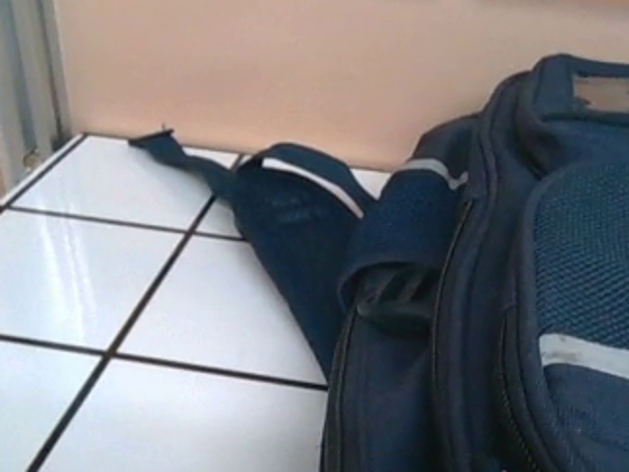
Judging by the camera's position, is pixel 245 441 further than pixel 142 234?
No

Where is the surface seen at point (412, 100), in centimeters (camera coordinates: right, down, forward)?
(6.0, -8.2, 47.5)

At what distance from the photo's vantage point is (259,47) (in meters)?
0.480

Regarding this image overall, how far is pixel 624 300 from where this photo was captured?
0.590 ft

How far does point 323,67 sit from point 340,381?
0.293m

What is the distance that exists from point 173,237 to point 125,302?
5.9cm

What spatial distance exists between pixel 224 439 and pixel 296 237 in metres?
0.116

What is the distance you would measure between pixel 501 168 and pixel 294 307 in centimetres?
10.4

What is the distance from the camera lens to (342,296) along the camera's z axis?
278 millimetres

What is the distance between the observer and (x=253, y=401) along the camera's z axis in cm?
28.7

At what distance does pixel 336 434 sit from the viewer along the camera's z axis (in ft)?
0.665

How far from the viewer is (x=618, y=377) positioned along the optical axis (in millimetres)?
160

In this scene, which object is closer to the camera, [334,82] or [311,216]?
[311,216]

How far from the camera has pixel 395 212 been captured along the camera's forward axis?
30.2cm

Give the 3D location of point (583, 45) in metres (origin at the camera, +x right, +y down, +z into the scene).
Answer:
(0.155, -0.109, 0.444)

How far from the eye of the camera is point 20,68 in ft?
1.558
